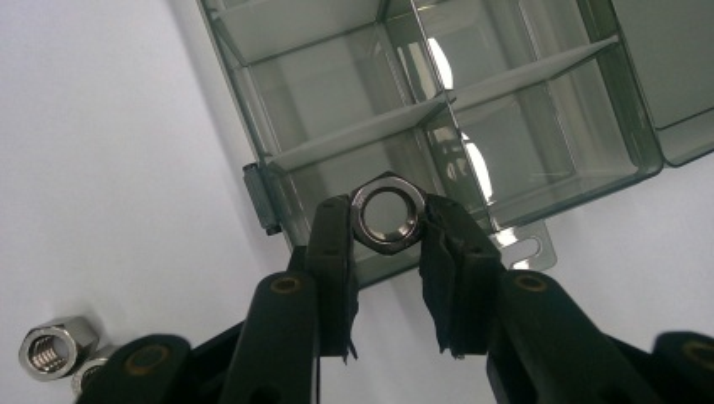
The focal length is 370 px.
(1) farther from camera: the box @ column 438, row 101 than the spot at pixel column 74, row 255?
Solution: No.
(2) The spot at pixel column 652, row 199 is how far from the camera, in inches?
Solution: 6.7
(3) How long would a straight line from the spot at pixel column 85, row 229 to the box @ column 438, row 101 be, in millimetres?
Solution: 150
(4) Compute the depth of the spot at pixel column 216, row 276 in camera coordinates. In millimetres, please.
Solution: 155
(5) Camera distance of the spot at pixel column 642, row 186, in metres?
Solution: 0.171
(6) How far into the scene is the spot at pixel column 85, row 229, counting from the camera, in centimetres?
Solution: 15.1
